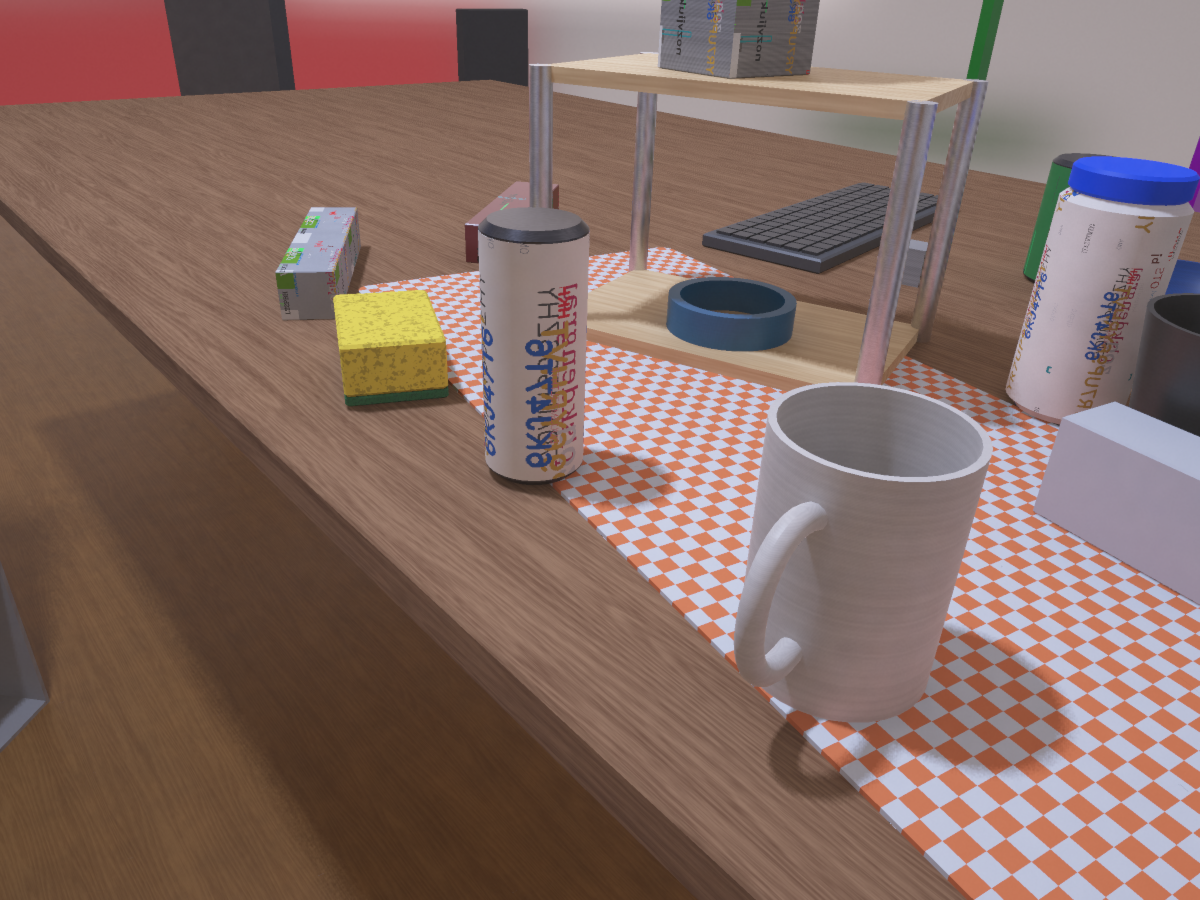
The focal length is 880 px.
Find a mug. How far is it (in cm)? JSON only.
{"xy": [857, 547], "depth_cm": 28.9}
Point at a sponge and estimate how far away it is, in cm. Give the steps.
Position in the image: (390, 347)
Endpoints: (339, 351), (445, 341)
Size in pixels = √((445 - 339)² + (351 - 341)²) = 106 px
Real size ≈ 6.2 cm
Depth = focal length × real size / size in pixels = 880 × 6.2 / 106 = 51.5 cm
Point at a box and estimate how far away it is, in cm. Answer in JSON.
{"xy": [319, 263], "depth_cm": 67.0}
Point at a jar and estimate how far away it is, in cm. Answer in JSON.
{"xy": [1099, 283], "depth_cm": 50.3}
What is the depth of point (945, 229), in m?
0.63
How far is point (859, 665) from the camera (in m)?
0.31
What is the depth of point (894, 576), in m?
0.29
